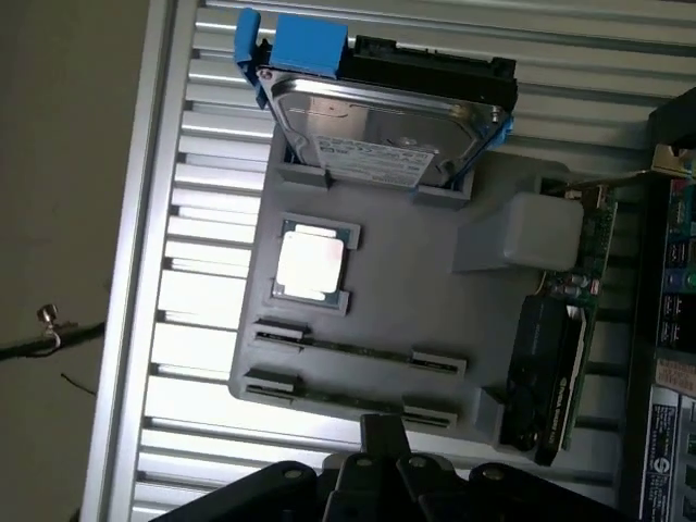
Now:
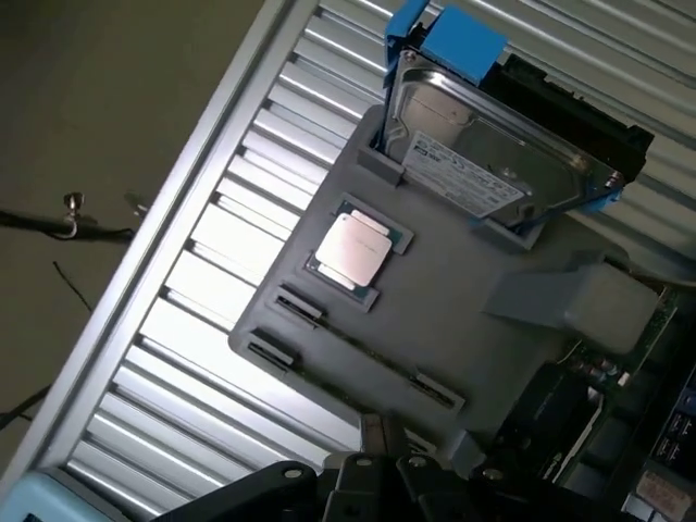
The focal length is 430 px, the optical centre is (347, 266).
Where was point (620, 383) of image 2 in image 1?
[593, 292]
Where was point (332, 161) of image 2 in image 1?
[261, 187]
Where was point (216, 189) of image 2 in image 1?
[165, 254]
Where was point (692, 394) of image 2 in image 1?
[673, 272]
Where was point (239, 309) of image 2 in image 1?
[229, 357]
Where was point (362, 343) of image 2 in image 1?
[353, 344]
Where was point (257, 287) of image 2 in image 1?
[237, 331]
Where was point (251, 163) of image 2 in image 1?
[188, 218]
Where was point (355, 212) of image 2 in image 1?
[298, 227]
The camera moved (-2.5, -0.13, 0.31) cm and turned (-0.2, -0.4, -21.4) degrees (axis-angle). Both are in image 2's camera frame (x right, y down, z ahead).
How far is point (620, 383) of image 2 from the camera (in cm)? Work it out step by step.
Match in image 1: (593, 292)
Lens distortion: small
Without the rotation = (593, 292) rotated by (0.2, 0.4, 21.4) degrees = (570, 379)
Disparity in x = 570 - 620 = -50 px
Pixels from centre = 570 - 347 = 223 px
Depth = (focal length * move right - pixels from centre * move ahead) / disparity = (430 * (-2.5) - 223 * 0.31) / (-50) = (-1075 - 69.13) / (-50) = -1144.13 / (-50) = 22.9 cm
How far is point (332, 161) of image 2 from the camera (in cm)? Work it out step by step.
Match in image 1: (261, 187)
Lens distortion: small
Without the rotation = (261, 187) rotated by (0.2, 0.4, 21.4) degrees = (299, 160)
Disparity in x = 299 - 332 = -33 px
Pixels from centre = 299 - 347 = -48 px
Depth = (focal length * move right - pixels from centre * move ahead) / disparity = (430 * (-2.5) - (-48) * 0.31) / (-33) = (-1075 - (-14.88)) / (-33) = -1060.12 / (-33) = 32.1 cm
